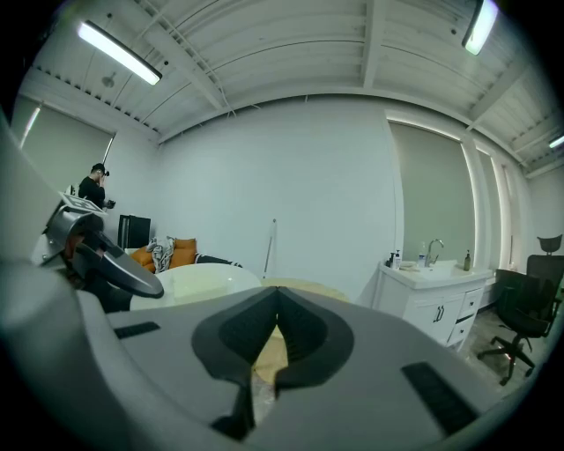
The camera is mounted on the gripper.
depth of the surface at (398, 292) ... 67.1 centimetres
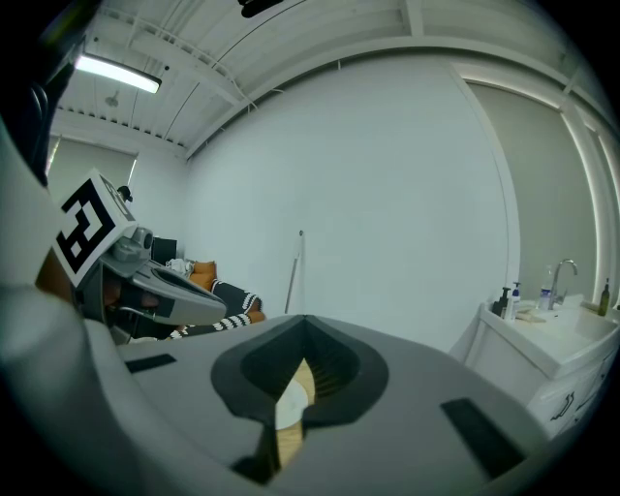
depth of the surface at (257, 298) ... 99.8 centimetres
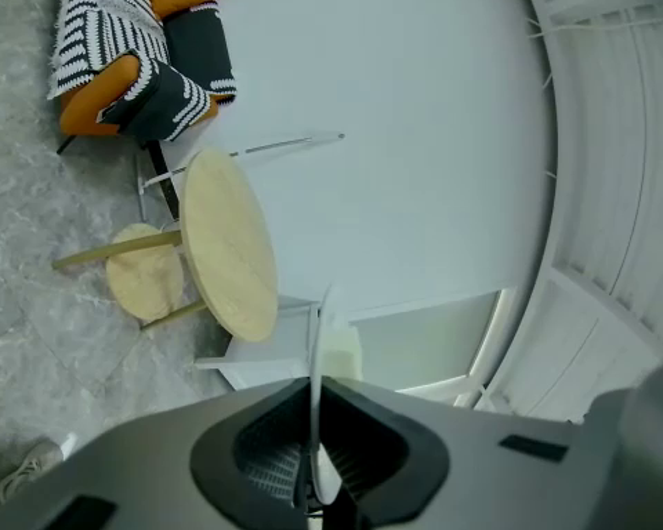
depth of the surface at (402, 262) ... 132.6 centimetres
